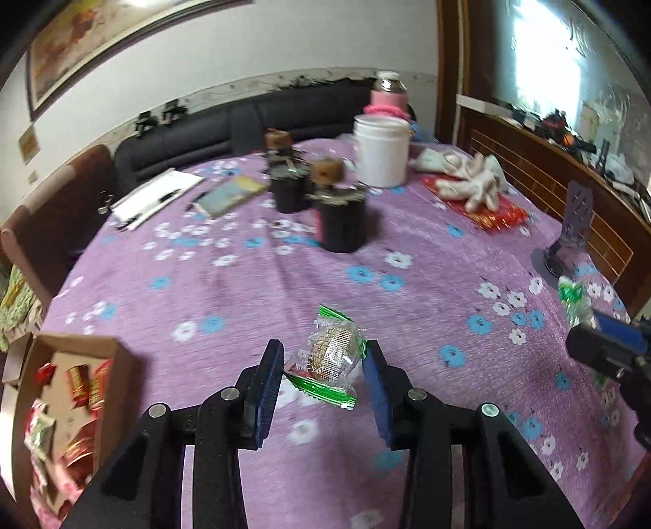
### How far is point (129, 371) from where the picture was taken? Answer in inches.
I'd say 6.5 in.

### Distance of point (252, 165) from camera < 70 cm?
yes

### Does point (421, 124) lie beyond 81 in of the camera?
no

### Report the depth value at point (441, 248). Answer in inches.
About 10.1 in.

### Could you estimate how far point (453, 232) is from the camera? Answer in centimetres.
It's 25.3 cm away.

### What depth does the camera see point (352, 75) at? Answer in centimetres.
It's 115.1 cm away.

